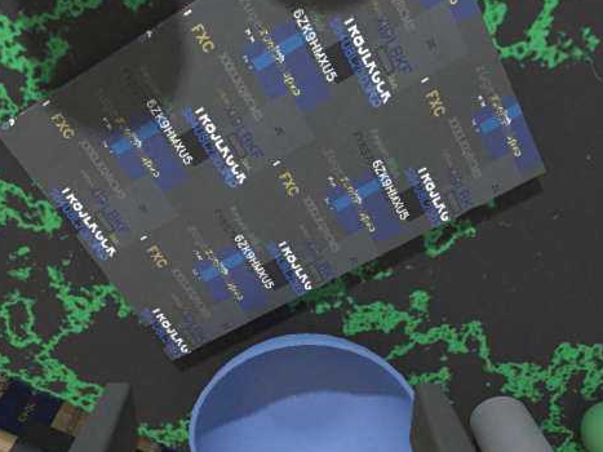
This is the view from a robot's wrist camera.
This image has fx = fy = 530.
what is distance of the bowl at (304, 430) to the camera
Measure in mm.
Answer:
approx. 344mm
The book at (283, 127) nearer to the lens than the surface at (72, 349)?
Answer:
yes
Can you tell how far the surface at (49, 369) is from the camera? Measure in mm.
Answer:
approx. 323mm
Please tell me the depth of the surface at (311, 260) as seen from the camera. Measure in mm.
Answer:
approx. 293mm
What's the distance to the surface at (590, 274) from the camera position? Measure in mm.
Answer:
approx. 317mm
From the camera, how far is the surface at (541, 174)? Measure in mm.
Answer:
approx. 293mm
